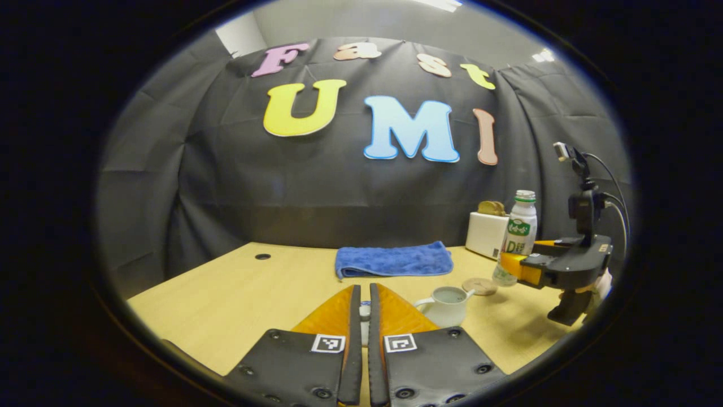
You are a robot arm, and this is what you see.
- sensor-to-spot at pixel (261, 147) distance: 23 inches.
- Euclidean the spot at pixel (428, 78)–the spot at pixel (490, 95): 16 inches.
- the spot at pixel (283, 121) camera distance: 23 inches.
- the spot at pixel (445, 153) depth value: 26 inches.
- foreground pick, the spot at pixel (336, 277) vs the spot at pixel (428, 78): The spot at pixel (336, 277).
- the spot at pixel (283, 121) ↔ the spot at pixel (445, 153) distance: 26 inches.
- lens-to-spot at pixel (490, 95) distance: 25 inches.
- est. distance the spot at pixel (336, 277) to the spot at pixel (478, 146): 32 inches.
